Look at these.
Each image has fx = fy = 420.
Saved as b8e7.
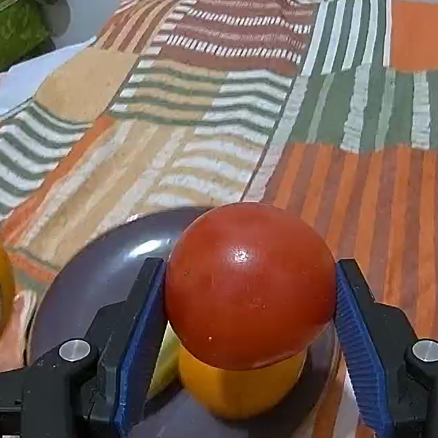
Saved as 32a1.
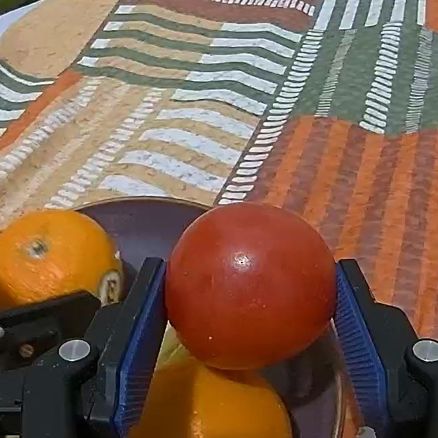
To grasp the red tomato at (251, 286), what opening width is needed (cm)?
4
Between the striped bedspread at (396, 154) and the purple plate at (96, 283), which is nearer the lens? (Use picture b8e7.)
purple plate
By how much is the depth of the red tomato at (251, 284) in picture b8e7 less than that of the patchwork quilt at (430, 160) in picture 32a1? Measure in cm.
14
